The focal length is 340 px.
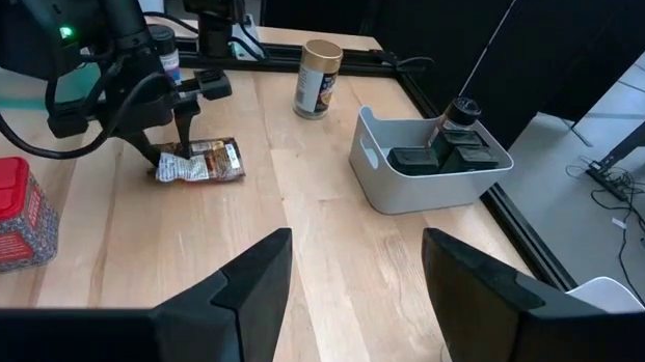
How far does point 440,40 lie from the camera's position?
1.402 meters

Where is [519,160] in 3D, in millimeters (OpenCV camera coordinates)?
(1297, -136, 2188)

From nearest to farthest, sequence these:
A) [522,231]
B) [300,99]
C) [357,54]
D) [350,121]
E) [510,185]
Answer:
[522,231] → [300,99] → [350,121] → [357,54] → [510,185]

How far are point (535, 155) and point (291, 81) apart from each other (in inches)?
87.74

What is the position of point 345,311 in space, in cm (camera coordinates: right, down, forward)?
(2.3, 13.5, 34.5)

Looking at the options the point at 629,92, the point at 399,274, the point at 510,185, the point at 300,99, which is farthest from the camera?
the point at 629,92

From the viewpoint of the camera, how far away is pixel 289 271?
0.320 ft

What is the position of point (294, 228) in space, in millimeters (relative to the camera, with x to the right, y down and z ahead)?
(-34, 57, 402)

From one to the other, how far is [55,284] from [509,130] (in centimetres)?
208.6

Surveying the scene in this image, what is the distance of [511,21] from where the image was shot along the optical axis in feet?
4.595

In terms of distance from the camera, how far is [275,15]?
150.0 cm

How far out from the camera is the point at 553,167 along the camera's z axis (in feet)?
7.241

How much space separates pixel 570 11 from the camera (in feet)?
4.657

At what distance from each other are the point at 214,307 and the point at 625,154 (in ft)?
10.086

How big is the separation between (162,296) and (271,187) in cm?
17.9

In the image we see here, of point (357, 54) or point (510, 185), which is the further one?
point (510, 185)

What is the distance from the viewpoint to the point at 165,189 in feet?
1.315

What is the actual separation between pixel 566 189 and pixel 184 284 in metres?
2.398

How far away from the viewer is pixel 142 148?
39.1 centimetres

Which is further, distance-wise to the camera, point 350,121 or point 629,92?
point 629,92

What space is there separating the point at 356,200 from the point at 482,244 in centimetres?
17.8

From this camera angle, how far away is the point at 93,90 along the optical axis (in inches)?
12.77

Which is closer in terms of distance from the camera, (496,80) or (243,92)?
(243,92)
